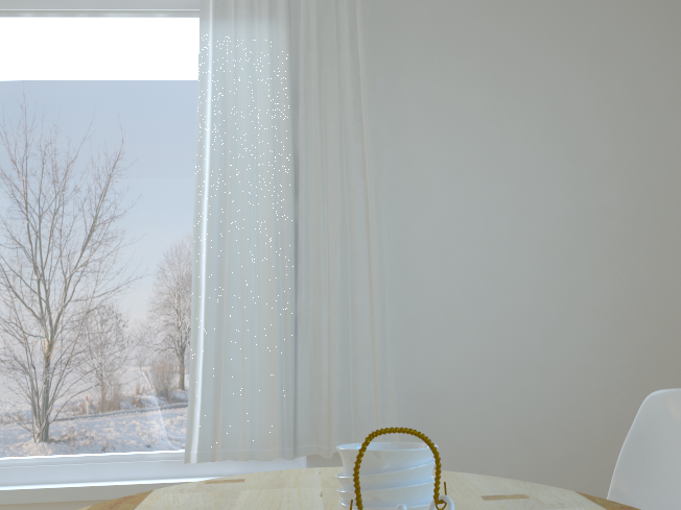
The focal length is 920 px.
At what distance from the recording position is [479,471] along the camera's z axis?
11.8 ft

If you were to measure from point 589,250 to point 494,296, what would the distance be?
1.42 feet

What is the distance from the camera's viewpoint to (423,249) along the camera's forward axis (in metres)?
3.67

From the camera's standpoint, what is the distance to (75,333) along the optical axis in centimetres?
369

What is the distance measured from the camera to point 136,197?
12.3ft

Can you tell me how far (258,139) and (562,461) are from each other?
1.71 meters

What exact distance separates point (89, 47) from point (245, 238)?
106 cm

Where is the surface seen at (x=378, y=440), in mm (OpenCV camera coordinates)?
(144, 684, 3511)

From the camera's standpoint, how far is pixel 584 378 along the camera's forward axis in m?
3.64

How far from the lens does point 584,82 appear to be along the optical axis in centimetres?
375

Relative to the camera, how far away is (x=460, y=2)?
376 cm

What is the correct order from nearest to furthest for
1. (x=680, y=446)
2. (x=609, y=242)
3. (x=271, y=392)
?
(x=680, y=446), (x=271, y=392), (x=609, y=242)

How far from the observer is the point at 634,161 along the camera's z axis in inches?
147

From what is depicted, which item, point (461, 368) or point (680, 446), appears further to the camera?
point (461, 368)

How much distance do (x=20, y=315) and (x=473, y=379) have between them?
1769 millimetres

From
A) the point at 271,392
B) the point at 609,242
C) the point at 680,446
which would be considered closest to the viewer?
the point at 680,446

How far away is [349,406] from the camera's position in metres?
3.51

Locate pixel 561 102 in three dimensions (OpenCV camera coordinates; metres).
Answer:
(0.91, -0.63, 3.74)

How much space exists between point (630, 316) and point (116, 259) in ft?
6.72

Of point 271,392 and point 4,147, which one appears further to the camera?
point 4,147

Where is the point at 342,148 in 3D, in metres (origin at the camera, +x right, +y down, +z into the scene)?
(0.01, -0.42, 3.63)

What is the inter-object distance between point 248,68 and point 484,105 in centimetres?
97

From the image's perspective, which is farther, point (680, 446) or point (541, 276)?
point (541, 276)
